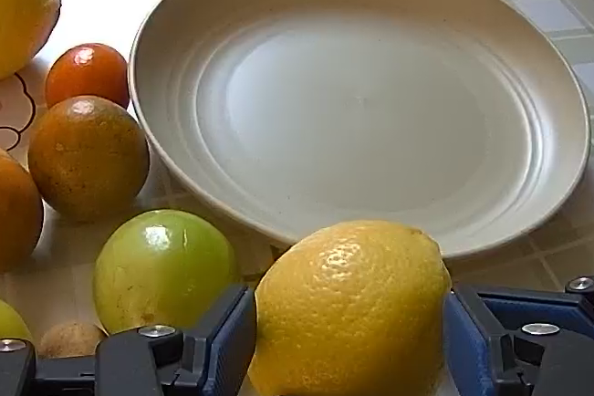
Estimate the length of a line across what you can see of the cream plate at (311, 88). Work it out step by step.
True size: about 18.8 cm
Opposite edges: (131, 80), (586, 116)
Size in the image = sqrt((586 - 131)^2 + (116 - 80)^2) = 456 px
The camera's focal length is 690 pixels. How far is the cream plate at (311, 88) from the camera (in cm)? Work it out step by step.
Depth = focal length * true size / size in the image = 690 * 18.8 / 456 = 28.4 cm
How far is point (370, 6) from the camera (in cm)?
34.2
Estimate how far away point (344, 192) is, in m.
0.258
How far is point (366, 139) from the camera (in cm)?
28.1
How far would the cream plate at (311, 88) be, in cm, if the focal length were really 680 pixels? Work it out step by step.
Depth = focal length * true size / size in the image = 680 * 18.8 / 456 = 28.0 cm
